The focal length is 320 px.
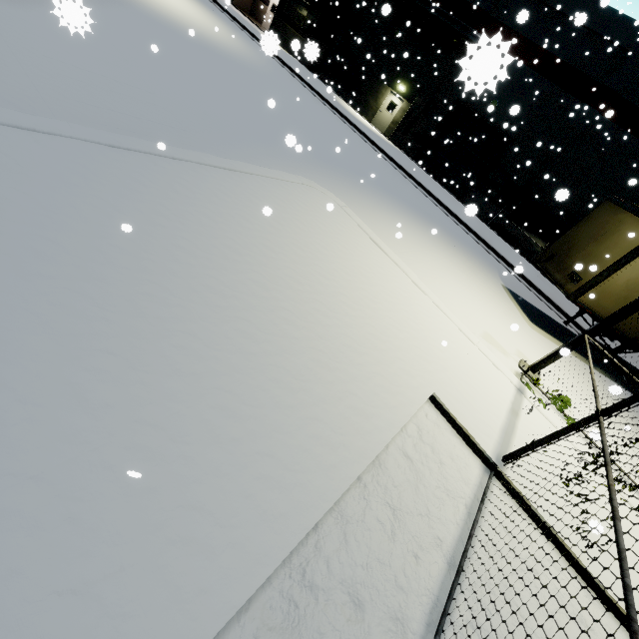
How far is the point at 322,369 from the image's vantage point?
139 inches

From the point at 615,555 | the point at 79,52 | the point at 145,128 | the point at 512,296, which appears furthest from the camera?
the point at 512,296

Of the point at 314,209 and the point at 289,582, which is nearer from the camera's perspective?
the point at 289,582

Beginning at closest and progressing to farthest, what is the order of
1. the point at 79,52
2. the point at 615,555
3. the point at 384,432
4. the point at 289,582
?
the point at 289,582
the point at 384,432
the point at 615,555
the point at 79,52

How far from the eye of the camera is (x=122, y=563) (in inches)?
67.6

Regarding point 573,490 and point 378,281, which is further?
point 378,281

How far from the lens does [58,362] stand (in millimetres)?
2184

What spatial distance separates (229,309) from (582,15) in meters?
7.45

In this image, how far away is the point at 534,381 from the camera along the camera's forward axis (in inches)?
277

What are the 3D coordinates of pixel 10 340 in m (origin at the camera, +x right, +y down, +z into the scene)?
(-2.06, 0.14, 2.12)

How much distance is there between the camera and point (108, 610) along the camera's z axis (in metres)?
1.58

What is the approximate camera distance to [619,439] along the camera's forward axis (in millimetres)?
7711

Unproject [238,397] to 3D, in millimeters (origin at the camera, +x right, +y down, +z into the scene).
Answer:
(-700, 674, 2748)

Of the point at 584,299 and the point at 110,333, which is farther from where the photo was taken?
the point at 584,299

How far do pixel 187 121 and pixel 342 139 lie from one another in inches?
404

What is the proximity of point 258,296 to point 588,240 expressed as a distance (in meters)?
11.5

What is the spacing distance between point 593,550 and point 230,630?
459 centimetres

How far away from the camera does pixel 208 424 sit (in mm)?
2451

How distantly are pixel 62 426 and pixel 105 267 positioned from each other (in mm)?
1520

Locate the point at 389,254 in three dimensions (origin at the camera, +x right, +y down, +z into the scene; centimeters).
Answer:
(157, -146, 713)

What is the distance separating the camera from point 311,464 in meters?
2.69

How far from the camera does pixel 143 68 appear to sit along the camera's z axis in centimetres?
749

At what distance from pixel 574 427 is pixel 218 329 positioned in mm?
4084
